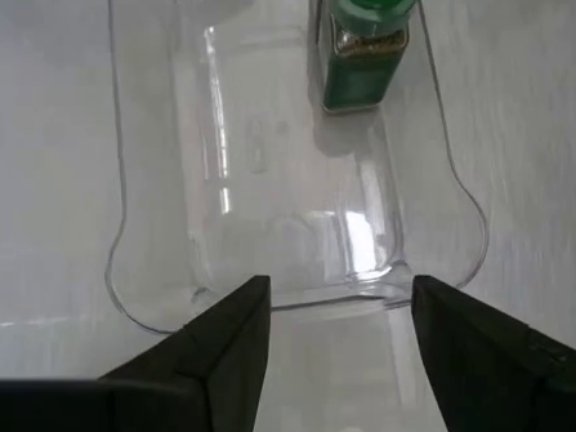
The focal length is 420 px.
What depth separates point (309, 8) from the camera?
31.6 centimetres

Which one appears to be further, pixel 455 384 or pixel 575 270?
pixel 575 270

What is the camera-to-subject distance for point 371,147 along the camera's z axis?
298mm

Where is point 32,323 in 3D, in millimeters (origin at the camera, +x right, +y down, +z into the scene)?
(-172, 72, 285)

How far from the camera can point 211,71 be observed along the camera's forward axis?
311 millimetres

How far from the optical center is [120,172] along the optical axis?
30.0cm

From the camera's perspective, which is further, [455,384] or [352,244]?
[352,244]

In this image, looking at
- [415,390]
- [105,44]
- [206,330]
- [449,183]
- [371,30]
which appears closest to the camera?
[206,330]

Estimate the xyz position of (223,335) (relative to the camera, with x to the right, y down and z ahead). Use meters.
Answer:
(-0.011, 0.021, 0.072)

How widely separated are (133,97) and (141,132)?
2.8cm

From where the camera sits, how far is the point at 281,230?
0.29 metres

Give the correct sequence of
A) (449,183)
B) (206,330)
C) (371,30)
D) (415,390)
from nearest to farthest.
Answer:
(206,330) < (371,30) < (415,390) < (449,183)

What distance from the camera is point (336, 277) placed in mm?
284

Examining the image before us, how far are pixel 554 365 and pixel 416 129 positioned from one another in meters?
0.26

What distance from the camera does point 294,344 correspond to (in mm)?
278

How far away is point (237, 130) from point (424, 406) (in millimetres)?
228

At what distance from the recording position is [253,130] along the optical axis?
0.30 metres

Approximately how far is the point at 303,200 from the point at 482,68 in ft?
0.55

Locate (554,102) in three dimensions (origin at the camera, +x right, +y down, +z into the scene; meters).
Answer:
(0.198, -0.084, 0.301)

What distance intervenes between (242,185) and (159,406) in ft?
0.84

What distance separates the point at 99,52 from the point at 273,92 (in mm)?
134

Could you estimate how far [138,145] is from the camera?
0.995ft

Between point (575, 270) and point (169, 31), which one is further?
point (169, 31)
